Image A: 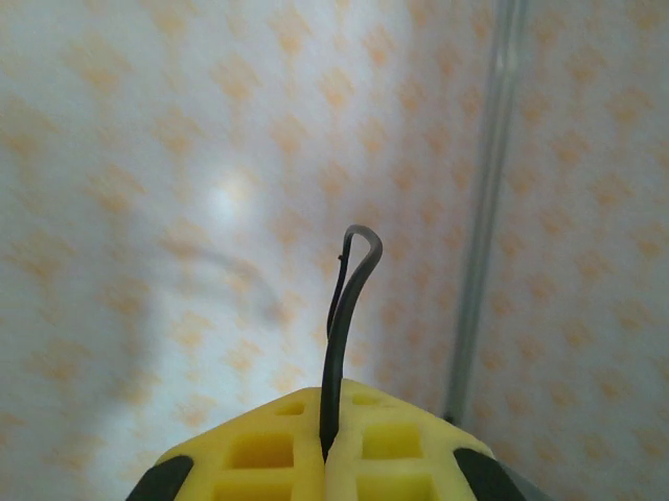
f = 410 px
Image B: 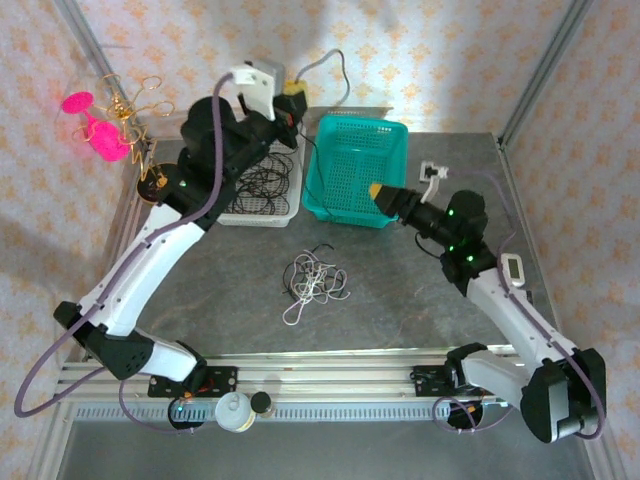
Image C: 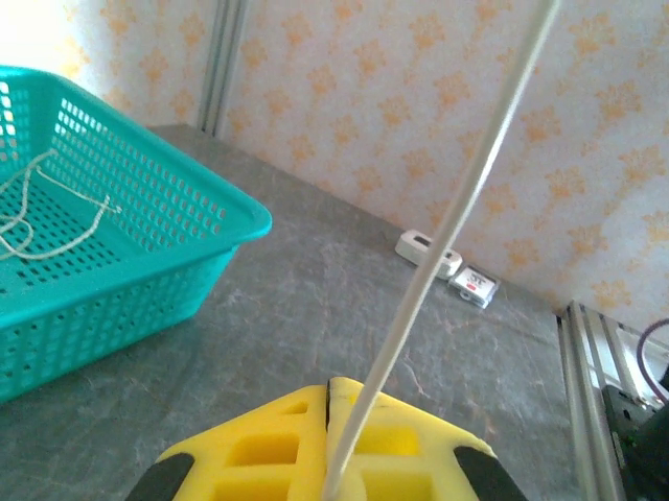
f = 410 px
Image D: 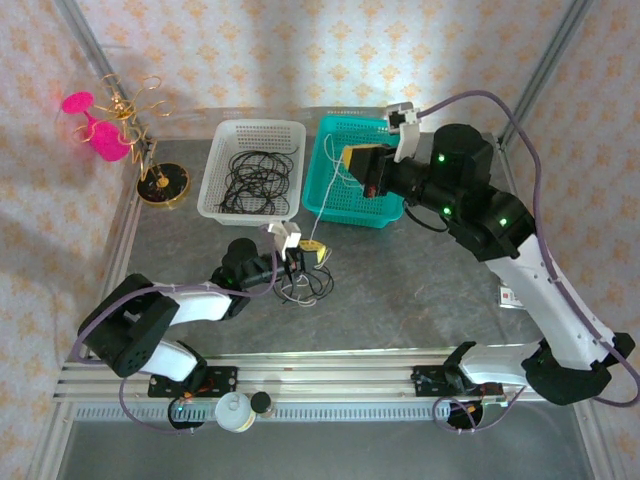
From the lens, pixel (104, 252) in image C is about thirty-seven centimetres away.
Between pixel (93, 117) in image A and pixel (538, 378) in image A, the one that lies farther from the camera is pixel (538, 378) in image A.
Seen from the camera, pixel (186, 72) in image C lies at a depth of seventy-two centimetres.
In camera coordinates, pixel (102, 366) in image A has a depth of forty-eight centimetres.
